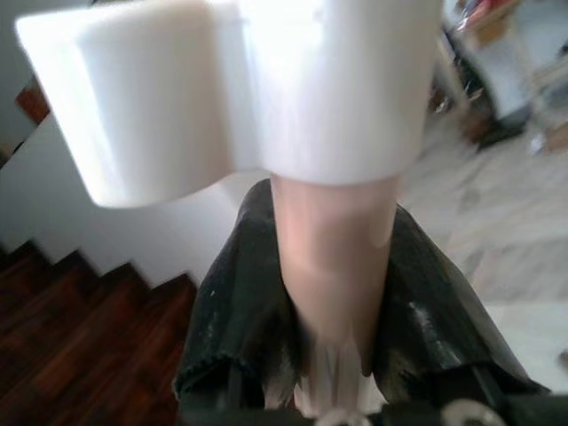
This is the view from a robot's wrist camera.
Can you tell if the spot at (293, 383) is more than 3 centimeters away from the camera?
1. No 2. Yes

2.

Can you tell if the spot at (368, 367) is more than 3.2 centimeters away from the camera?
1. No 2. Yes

2.

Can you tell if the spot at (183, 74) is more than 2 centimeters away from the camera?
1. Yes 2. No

1.

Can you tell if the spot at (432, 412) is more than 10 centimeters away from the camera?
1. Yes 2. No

2.

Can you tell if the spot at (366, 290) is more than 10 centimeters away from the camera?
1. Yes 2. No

2.

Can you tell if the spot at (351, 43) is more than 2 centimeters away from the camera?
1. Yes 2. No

1.

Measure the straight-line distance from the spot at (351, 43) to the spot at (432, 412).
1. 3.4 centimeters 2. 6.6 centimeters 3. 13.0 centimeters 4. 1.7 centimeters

2.

